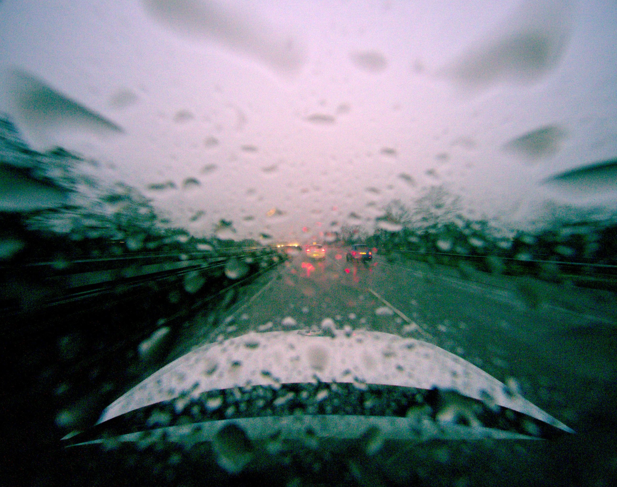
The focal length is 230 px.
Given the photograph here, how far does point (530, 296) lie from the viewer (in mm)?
6548

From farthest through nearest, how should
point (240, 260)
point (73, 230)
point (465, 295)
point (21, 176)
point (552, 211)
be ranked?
point (552, 211) > point (73, 230) > point (21, 176) > point (240, 260) > point (465, 295)

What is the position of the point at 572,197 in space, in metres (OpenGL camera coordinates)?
(29.17, 4.89, -25.90)

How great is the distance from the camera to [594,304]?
5.67 m

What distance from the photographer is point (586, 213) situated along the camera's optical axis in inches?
1003

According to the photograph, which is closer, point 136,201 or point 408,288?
point 408,288

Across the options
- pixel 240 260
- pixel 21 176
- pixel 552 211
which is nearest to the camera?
pixel 240 260

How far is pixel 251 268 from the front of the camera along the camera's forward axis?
12977mm

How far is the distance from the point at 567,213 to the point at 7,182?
48789 millimetres

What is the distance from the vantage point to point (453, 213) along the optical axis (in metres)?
25.0

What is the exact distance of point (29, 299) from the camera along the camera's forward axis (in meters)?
3.51

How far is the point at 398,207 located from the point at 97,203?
36.5 metres

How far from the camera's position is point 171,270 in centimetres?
623

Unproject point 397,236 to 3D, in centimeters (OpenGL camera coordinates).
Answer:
(1262, 83, -3455)

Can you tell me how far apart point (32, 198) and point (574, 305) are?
28.7 m

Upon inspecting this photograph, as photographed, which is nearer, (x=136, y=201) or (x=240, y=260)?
(x=240, y=260)

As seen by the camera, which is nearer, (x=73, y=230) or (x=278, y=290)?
(x=278, y=290)

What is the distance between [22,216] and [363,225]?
24227mm

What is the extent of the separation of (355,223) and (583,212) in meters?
28.4

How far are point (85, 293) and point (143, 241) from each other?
2890 centimetres

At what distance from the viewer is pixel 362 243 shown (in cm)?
1706

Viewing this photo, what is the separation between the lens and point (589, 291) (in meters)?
7.06

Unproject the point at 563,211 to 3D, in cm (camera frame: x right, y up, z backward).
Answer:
(2852, 338, -2623)
